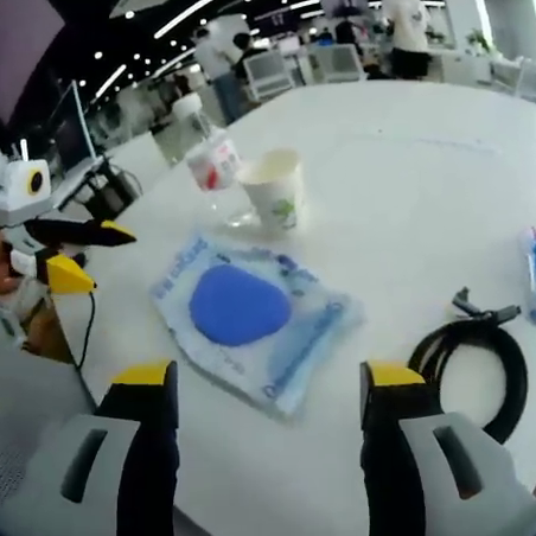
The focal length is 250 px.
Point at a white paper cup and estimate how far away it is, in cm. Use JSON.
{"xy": [273, 182], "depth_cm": 22.4}
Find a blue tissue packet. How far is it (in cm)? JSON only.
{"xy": [269, 369], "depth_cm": 17.4}
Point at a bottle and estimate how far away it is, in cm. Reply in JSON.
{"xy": [209, 152], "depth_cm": 25.6}
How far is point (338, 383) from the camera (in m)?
0.159
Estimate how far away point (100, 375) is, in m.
0.226
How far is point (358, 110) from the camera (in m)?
0.518
